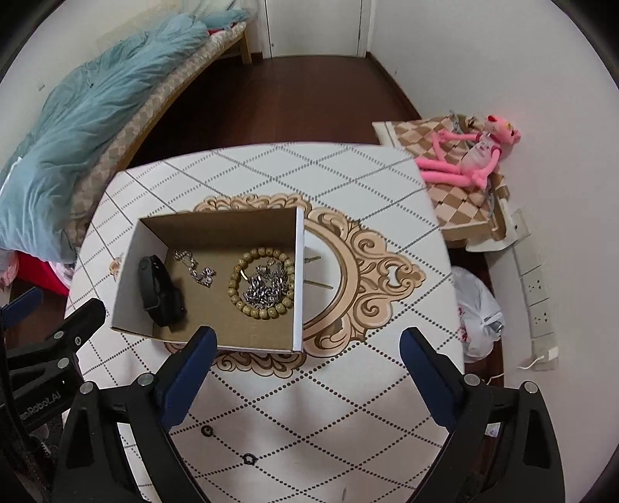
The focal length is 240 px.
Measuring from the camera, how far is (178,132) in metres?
1.065

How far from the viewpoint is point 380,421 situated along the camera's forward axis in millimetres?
186

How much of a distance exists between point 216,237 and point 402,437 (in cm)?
28.4

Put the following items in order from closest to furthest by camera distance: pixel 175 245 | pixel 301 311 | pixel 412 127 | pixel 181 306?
pixel 301 311, pixel 181 306, pixel 175 245, pixel 412 127

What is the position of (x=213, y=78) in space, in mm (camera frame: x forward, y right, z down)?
(1388, -762, -1487)

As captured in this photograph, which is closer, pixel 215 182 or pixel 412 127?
pixel 215 182

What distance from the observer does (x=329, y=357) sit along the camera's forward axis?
0.215 metres

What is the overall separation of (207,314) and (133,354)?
0.117m

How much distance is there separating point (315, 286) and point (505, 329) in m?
0.665

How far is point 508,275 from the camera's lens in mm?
518

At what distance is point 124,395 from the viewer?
53mm

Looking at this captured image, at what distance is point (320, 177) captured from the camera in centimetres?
30.3

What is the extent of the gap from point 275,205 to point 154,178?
0.758ft

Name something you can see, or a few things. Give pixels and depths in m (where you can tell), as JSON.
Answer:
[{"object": "black wristband", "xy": [157, 292], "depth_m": 0.194}, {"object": "pink plush toy", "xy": [464, 155], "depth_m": 0.566}, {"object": "plastic bag", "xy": [478, 313], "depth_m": 0.484}, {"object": "thin silver chain", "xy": [192, 266]}, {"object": "wooden bead bracelet", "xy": [240, 294]}, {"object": "chunky silver chain", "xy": [265, 288]}]

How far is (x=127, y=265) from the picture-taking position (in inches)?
7.34

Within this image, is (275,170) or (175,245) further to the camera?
(275,170)

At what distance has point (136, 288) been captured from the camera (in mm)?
197

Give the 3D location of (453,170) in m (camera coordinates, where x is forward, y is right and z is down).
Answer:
(0.583, 0.436, -0.278)
